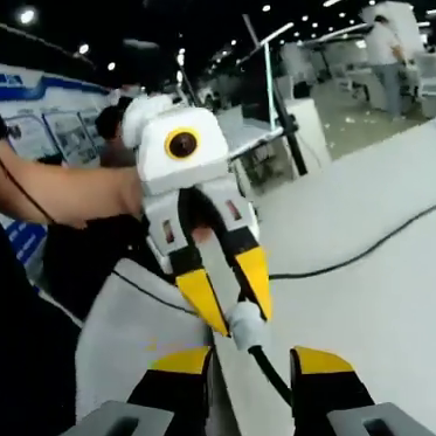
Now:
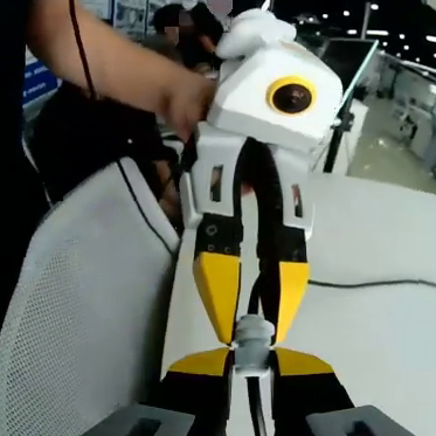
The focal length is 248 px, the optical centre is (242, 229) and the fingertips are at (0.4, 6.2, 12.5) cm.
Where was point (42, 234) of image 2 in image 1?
[81, 351]
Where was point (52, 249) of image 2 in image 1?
[94, 358]
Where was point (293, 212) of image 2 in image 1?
[233, 218]
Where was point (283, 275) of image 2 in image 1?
[242, 264]
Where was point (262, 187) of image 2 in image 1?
[209, 217]
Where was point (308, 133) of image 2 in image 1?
[214, 161]
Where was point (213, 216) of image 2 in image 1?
[175, 253]
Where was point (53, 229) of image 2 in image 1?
[88, 344]
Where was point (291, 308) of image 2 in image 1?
[262, 284]
